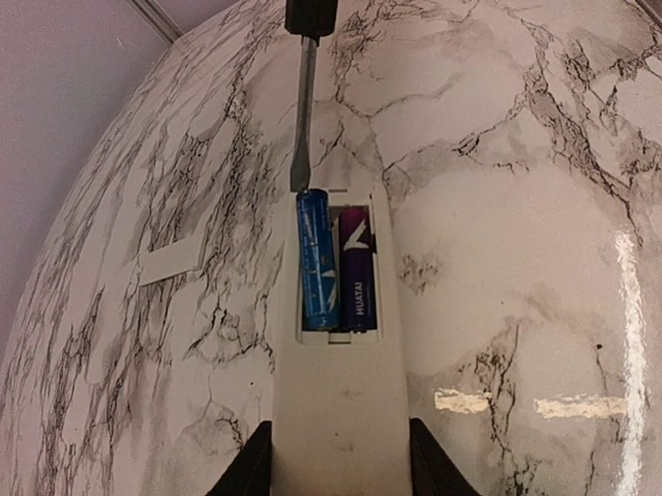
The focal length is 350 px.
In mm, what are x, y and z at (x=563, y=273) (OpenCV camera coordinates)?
(72, 6, 96)

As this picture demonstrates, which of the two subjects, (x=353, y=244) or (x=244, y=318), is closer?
(x=353, y=244)

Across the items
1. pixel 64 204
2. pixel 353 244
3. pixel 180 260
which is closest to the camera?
pixel 353 244

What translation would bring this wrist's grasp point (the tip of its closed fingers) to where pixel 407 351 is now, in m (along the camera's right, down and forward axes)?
(0.022, -0.022, 0.017)

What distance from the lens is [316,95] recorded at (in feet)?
0.676

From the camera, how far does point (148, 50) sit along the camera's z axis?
58.0 cm

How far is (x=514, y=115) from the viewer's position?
0.132 meters

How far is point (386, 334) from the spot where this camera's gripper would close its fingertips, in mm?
34

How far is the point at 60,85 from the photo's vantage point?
432mm

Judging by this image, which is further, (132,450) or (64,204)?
(64,204)

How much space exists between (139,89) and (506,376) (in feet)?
2.222

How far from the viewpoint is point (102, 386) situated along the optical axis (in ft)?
0.585

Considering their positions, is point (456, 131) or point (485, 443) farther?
point (456, 131)

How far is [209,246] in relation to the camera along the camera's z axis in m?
0.183

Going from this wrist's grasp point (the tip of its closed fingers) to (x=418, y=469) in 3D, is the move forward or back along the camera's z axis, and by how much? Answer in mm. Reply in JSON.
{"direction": "back", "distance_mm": 22}

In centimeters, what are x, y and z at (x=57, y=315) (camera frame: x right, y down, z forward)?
(-27.3, 5.9, 26.3)

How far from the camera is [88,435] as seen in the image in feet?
0.545

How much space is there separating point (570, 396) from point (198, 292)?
0.550 feet

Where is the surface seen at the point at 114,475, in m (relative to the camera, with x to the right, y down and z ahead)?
(-0.125, 0.124, 0.141)

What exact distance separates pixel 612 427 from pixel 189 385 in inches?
6.49

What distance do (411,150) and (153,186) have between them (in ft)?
0.712

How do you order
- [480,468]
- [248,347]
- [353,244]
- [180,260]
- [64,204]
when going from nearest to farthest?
[480,468], [353,244], [248,347], [180,260], [64,204]

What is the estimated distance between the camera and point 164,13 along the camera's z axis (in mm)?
575

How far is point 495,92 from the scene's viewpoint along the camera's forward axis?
5.58 inches

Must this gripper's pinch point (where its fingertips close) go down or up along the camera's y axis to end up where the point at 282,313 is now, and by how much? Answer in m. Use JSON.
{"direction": "up", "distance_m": 0.036}

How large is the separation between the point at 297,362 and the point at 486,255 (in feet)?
0.233

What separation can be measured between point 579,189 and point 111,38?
0.783m
